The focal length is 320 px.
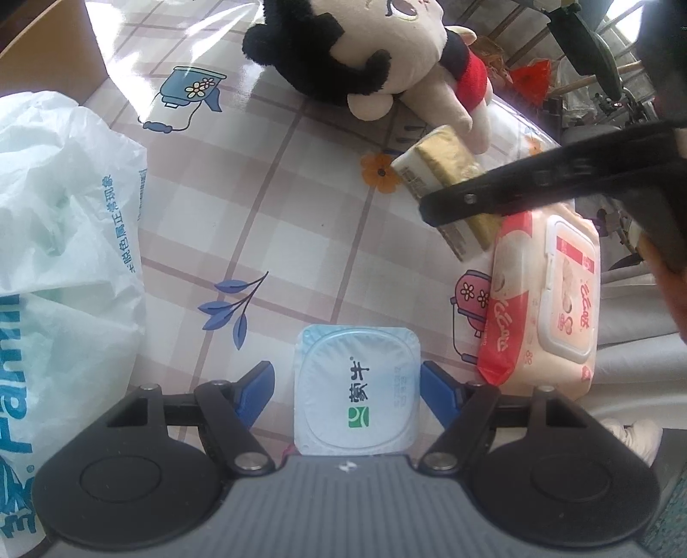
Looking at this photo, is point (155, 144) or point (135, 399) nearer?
point (135, 399)

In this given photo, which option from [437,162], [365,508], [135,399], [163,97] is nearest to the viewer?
[365,508]

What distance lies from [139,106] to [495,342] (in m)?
0.337

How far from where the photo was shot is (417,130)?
253 millimetres

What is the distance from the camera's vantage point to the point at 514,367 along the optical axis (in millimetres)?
202

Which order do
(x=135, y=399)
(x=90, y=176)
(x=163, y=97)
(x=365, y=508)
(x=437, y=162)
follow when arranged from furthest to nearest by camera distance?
(x=163, y=97) → (x=437, y=162) → (x=90, y=176) → (x=135, y=399) → (x=365, y=508)

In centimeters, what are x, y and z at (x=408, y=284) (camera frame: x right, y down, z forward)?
(4.6, -0.6, 23.2)

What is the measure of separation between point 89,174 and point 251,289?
0.397 feet

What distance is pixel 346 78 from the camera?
168 millimetres

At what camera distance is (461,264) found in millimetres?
249

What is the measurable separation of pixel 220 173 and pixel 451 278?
0.190 meters

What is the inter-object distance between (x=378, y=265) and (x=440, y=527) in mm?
193

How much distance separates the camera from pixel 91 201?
0.373ft

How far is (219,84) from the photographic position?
20.2 centimetres

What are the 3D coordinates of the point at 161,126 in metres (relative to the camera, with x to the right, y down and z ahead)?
(-0.137, -0.124, 0.186)

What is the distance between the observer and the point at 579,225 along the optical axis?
0.787ft

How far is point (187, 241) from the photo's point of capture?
186mm

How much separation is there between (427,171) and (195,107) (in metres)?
0.178

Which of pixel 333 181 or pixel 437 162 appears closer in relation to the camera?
pixel 437 162

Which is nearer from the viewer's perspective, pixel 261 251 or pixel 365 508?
pixel 365 508

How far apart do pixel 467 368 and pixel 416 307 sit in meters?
0.069

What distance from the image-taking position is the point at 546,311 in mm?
211

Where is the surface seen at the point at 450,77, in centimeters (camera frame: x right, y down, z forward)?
(7.9, -16.2, 19.2)
